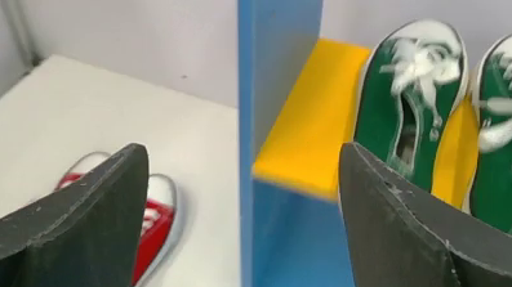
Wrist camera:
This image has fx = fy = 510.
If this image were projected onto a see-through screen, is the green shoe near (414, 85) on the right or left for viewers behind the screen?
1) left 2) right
1) left
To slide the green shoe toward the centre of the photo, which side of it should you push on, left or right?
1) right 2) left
1) right
